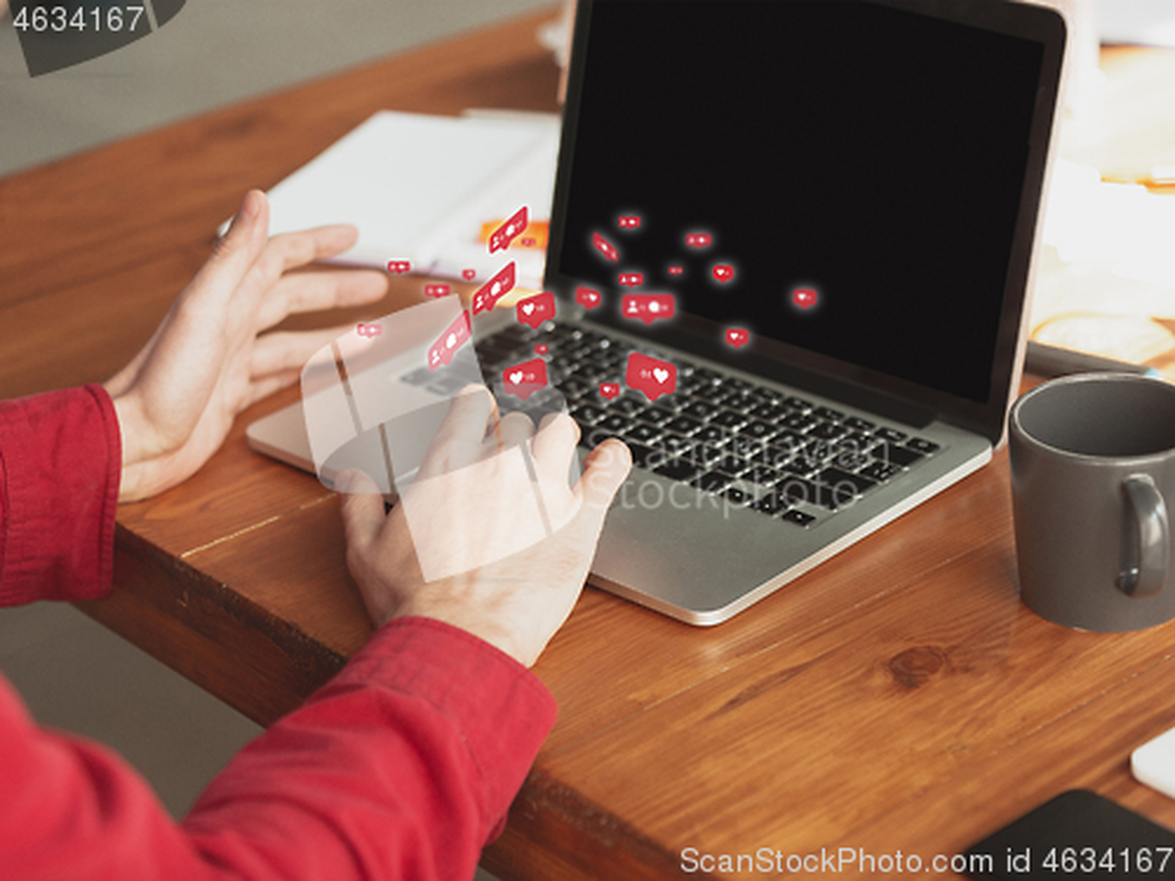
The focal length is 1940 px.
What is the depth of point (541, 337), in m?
1.079
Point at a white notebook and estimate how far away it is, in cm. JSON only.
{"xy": [428, 191], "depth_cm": 129.4}
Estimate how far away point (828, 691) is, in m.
0.831
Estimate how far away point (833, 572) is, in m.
0.897
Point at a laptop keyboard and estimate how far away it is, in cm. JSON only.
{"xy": [706, 426], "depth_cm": 98.4}
